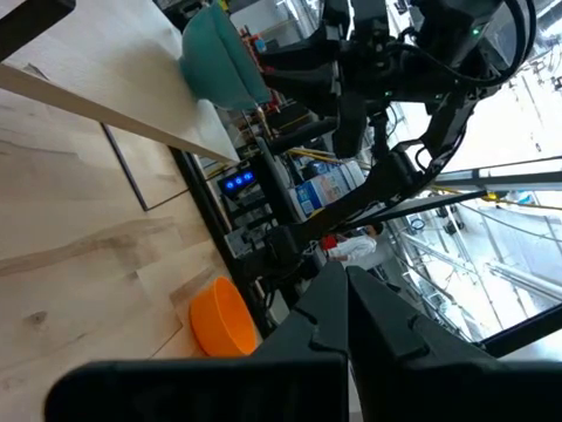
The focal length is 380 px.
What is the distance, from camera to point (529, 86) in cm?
296.2

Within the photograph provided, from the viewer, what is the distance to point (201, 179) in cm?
94.9

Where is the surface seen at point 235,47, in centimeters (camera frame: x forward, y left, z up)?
(39.6, 4.5, 16.8)

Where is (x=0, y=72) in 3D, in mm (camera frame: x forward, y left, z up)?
(144, 99, 49)

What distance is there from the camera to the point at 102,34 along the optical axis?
0.25 meters

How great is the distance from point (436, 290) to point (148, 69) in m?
4.51

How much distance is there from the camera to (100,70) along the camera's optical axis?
0.22 m

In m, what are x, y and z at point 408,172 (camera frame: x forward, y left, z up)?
(0.635, -0.219, 0.065)

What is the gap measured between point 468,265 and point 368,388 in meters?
4.65

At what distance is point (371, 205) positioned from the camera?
68.4cm

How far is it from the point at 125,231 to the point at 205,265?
9.91 inches

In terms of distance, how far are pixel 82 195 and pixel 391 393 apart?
44.5 centimetres

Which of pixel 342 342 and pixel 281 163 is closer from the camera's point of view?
pixel 342 342

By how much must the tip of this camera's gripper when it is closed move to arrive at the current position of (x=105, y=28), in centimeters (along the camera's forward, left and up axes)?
(15.3, 13.5, 14.1)

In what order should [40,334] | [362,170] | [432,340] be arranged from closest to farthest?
[432,340], [40,334], [362,170]

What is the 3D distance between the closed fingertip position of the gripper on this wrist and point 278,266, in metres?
0.71

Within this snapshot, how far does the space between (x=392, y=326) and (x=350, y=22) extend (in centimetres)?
39.8

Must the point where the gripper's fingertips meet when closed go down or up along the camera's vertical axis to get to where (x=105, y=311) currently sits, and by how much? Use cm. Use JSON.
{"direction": "down", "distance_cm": 7.5}

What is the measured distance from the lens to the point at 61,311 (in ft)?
1.03

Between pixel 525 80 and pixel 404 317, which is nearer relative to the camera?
pixel 404 317

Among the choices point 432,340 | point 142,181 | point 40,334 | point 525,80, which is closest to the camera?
point 432,340

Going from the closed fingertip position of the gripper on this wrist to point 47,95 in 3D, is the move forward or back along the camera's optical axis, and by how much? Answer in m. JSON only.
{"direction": "forward", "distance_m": 0.063}

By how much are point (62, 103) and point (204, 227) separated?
2.207 feet

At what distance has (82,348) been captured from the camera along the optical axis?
317 mm

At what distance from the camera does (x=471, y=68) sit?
40.1 cm

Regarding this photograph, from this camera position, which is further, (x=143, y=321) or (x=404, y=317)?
(x=143, y=321)

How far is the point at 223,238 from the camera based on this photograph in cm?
88.0
